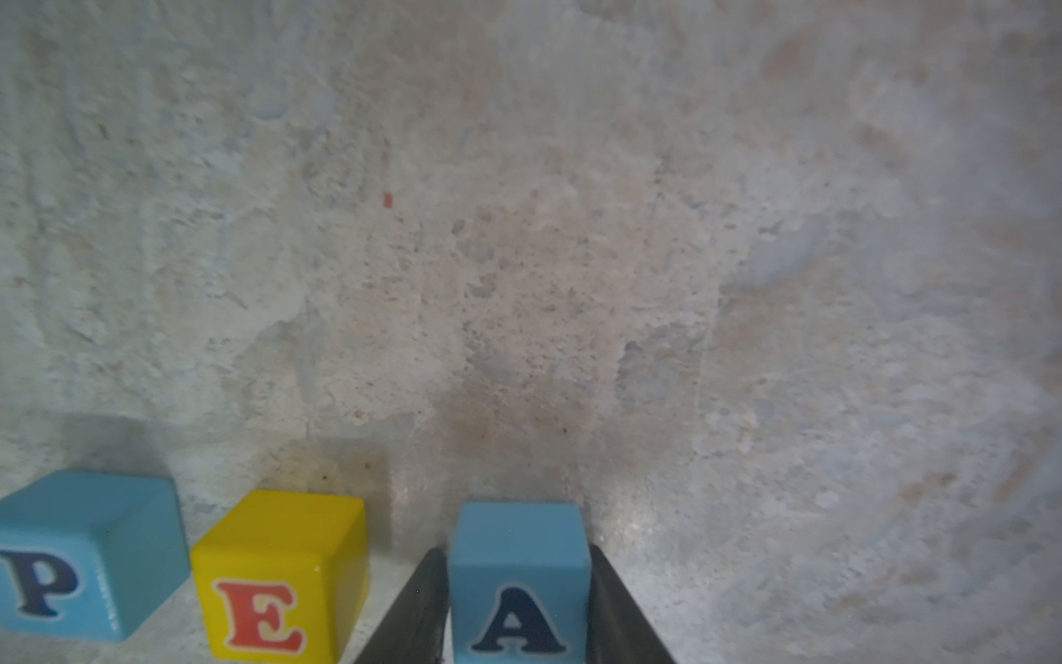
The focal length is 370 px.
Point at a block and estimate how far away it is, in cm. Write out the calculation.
Position in the image: (518, 580)
Edge pixels: (448, 583), (590, 583)
Size in the image = 590 - 448 = 142 px
True size: about 2.8 cm
Distance from the camera = focal length * true size / size in the image = 370 * 2.8 / 142 = 7.3 cm
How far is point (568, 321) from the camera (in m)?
0.077
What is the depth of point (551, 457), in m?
0.085
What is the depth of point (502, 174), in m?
0.069
